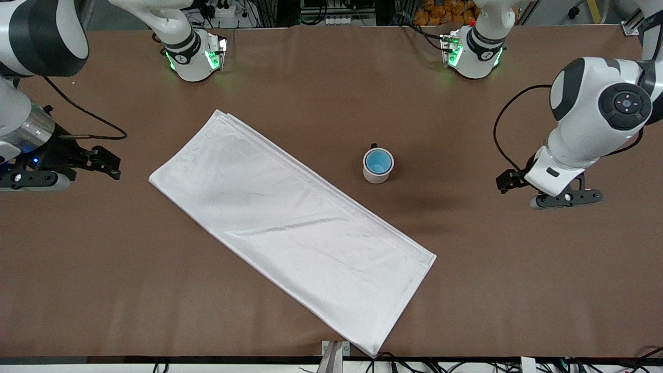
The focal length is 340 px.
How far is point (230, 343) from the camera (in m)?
0.97
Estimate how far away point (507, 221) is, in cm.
107.0
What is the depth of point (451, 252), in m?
1.04
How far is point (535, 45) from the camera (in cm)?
130.5
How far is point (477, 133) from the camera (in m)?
1.18
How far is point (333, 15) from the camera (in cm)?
217.5
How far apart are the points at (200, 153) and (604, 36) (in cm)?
158.6
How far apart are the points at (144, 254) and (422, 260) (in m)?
0.85
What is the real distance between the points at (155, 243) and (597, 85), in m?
1.15
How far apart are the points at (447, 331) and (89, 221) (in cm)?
115.3
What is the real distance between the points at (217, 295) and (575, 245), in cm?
109.3
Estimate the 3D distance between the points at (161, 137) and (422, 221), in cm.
93.9
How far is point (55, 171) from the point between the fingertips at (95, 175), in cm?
7.1
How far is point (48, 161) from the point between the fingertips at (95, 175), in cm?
14.2
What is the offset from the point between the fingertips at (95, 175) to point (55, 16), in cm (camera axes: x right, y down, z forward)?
11.8, -21.0, -24.8
